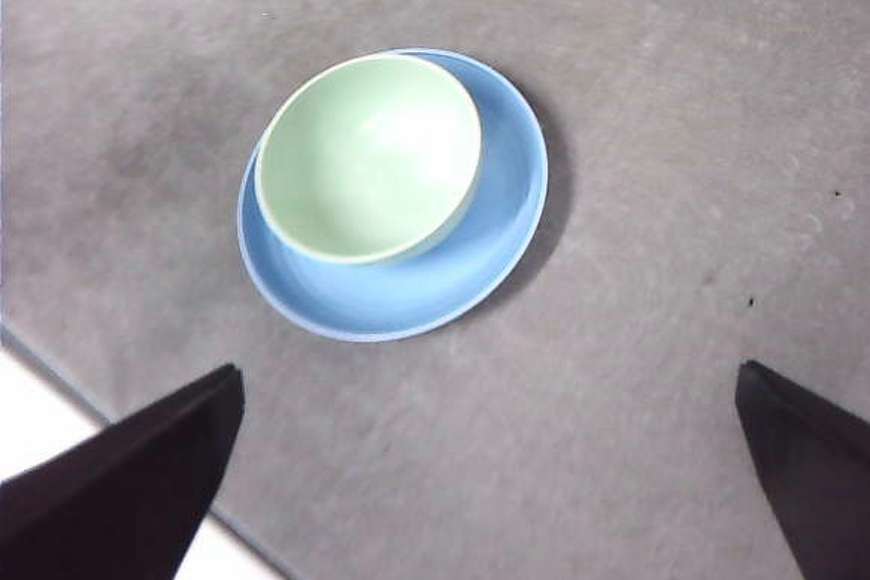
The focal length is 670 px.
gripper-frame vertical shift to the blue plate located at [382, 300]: Down by 4.6 inches.
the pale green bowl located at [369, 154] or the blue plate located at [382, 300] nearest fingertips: The blue plate.
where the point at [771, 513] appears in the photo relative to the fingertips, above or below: Below.
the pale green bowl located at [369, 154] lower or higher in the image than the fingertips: Higher.
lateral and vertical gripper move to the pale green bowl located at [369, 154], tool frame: Left by 3.1 inches, down by 1.7 inches.
